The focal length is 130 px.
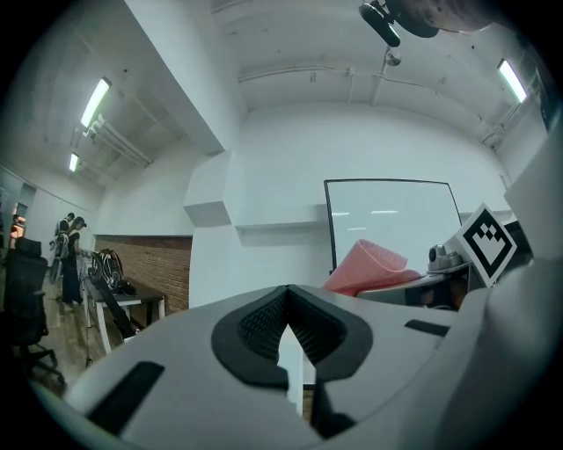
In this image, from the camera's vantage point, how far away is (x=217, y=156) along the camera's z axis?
1066mm

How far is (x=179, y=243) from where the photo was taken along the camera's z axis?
4.209 feet

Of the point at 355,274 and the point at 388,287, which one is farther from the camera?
the point at 355,274

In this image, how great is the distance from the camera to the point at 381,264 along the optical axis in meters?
0.120

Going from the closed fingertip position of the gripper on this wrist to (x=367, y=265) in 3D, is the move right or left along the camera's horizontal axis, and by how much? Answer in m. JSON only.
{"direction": "right", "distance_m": 0.085}

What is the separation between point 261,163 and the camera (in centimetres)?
118.1

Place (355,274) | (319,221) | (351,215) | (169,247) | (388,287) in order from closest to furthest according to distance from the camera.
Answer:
1. (388,287)
2. (355,274)
3. (351,215)
4. (319,221)
5. (169,247)

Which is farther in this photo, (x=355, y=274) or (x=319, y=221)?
(x=319, y=221)

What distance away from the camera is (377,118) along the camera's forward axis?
48.17 inches

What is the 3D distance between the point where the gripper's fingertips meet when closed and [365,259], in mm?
87

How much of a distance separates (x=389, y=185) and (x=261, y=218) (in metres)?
0.975

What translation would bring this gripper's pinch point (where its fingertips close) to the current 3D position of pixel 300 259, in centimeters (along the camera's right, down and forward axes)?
(13.0, 24.0, 92.3)

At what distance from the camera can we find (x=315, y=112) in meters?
1.339

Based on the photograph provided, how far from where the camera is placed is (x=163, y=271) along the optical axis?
1219 millimetres

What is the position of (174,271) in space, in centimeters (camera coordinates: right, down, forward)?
(-121.7, 54.1, 119.8)

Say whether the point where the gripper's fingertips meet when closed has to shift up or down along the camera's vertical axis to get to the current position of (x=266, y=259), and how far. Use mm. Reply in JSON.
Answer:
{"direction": "down", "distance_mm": 251}

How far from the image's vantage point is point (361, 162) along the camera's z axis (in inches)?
41.32

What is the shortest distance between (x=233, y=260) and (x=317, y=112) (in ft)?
6.156

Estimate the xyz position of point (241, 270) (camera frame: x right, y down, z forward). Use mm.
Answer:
(-355, 404, 1069)

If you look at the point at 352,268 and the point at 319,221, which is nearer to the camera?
the point at 352,268

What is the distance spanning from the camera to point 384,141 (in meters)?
1.104

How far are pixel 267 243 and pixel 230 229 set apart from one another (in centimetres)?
33.2

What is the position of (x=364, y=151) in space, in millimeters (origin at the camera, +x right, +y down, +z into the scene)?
(793, -698, 1084)

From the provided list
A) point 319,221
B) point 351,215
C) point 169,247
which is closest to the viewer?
point 351,215

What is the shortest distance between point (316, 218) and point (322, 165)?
500 mm

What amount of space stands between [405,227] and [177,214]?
2033mm

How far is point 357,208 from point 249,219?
30.71 inches
